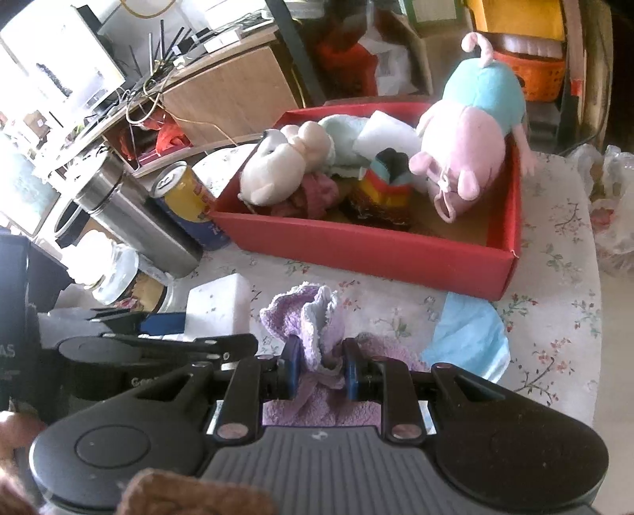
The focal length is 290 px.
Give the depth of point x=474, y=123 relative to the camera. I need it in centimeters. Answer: 17.2 cm
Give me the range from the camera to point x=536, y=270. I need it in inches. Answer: 8.2 in
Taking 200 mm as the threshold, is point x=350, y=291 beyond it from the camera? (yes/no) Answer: yes
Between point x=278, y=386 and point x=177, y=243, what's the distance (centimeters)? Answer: 29.3 cm
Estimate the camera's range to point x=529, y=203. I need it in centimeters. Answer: 23.8 cm
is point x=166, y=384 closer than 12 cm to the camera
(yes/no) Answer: yes
